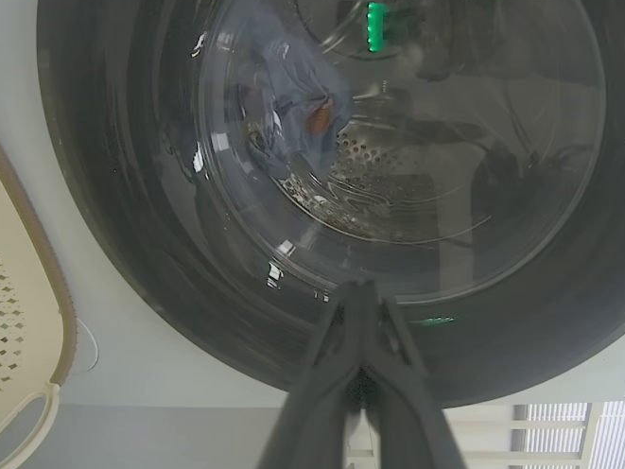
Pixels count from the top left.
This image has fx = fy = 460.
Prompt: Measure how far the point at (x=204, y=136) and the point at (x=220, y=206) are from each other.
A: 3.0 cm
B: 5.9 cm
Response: B

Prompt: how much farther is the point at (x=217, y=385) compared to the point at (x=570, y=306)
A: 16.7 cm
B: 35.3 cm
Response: A

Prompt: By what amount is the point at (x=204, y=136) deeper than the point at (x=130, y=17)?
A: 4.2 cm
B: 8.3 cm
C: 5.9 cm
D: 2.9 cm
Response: C

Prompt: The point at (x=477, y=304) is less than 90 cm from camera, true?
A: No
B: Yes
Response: B

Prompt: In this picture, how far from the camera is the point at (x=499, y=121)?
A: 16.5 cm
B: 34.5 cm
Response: B

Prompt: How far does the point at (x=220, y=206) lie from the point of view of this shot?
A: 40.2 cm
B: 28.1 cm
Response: A

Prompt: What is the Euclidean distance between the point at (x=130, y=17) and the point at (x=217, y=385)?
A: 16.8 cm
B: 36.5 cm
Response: B

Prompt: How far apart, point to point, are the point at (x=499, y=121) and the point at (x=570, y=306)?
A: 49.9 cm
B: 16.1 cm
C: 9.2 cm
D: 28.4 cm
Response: B

